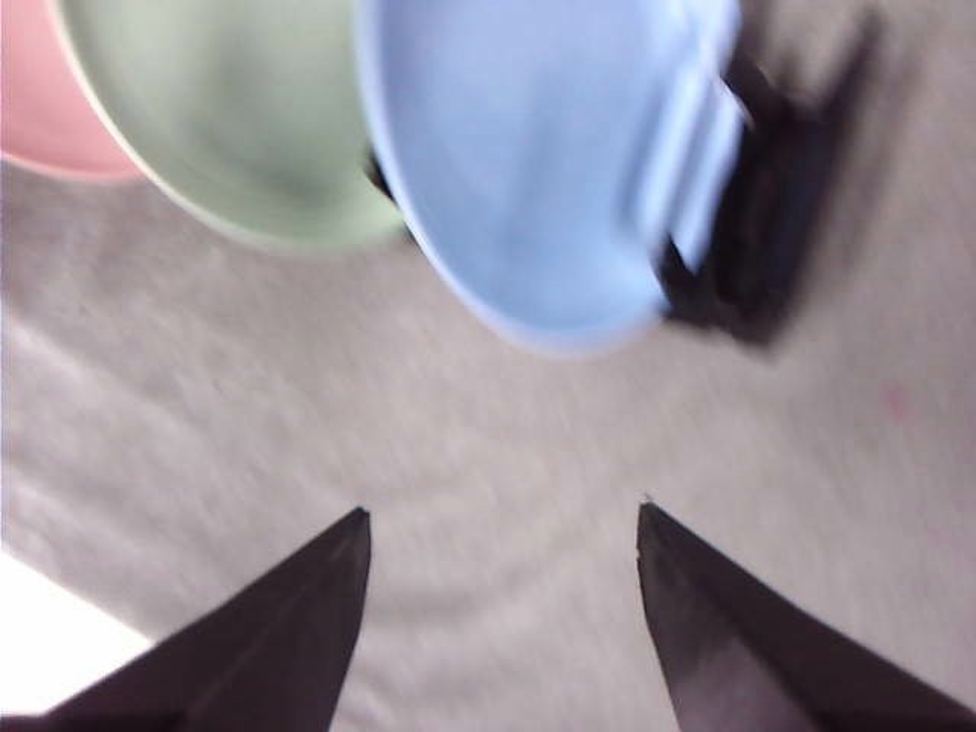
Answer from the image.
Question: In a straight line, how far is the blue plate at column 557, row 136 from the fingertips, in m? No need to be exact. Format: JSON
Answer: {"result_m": 0.21}

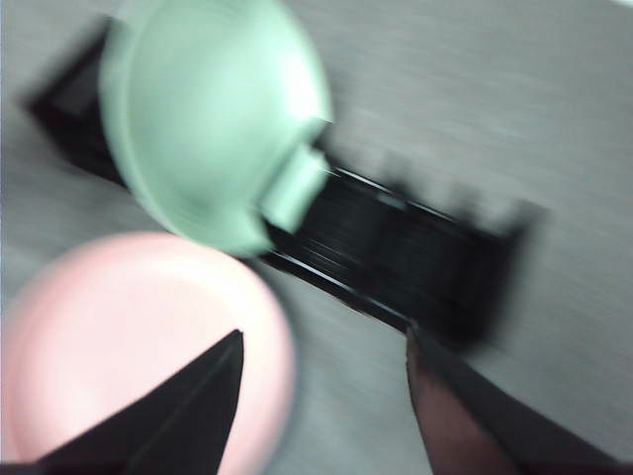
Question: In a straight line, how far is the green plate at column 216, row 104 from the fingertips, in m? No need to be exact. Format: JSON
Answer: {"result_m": 0.28}

